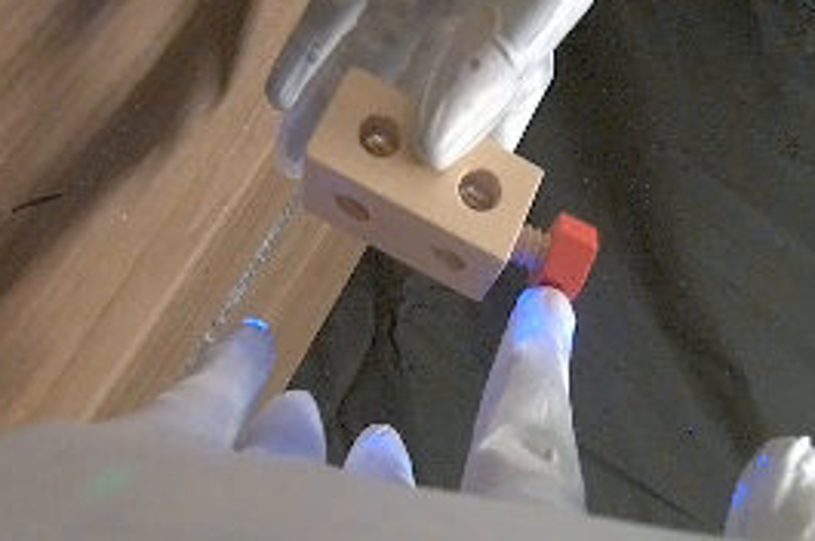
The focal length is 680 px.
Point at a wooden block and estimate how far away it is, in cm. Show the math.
Position in the image: (441, 219)
Opposite edges: (318, 131), (516, 239)
Apparent span = sqrt((516 - 318)^2 + (239 - 131)^2) = 226 px
Physical span: about 6.5 cm
Distance = focal length * physical span / apparent span = 680 * 6.5 / 226 = 19.6 cm
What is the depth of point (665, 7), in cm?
94.2
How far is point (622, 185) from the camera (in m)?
0.83
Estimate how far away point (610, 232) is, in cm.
80.6
